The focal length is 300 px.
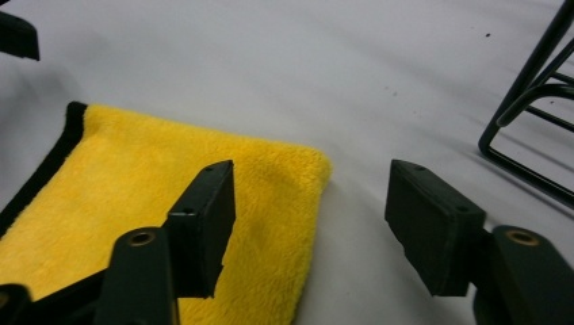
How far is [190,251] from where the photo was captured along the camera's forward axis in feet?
0.216

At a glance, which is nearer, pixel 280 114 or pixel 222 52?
pixel 280 114

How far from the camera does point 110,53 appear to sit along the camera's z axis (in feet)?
0.740

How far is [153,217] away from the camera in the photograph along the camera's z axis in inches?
5.25

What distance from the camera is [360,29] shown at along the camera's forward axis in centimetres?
18.3

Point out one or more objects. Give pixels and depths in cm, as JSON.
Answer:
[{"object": "yellow cloth", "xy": [136, 156], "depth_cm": 16.2}]

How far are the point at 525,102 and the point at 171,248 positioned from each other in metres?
0.101

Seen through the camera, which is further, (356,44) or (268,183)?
(356,44)

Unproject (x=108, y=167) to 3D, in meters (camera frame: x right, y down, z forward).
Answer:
(-0.099, 0.003, 0.163)

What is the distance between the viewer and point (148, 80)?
0.200 m

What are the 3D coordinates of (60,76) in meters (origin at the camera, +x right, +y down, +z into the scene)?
(-0.173, -0.066, 0.223)

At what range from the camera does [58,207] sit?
15.8cm

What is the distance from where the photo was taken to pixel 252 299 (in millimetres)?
94

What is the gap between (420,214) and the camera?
78 millimetres

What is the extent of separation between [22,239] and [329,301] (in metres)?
0.161

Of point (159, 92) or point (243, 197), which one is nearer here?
point (243, 197)

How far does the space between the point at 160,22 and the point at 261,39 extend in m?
0.096

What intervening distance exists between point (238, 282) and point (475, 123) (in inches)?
4.92
